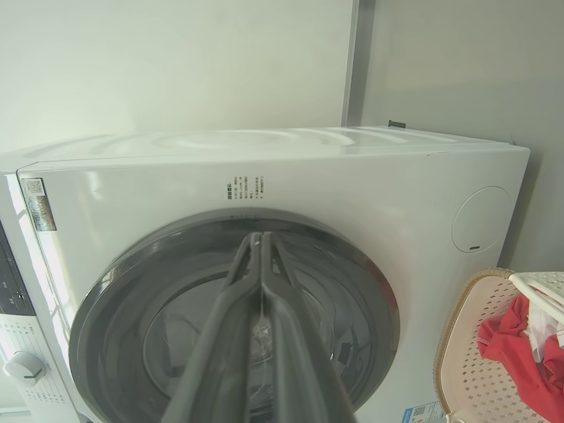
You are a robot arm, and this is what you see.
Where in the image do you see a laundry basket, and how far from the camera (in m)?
[462, 353], 0.459 metres
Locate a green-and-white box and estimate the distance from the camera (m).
Not in the image
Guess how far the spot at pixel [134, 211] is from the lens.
Roughly 0.362 metres
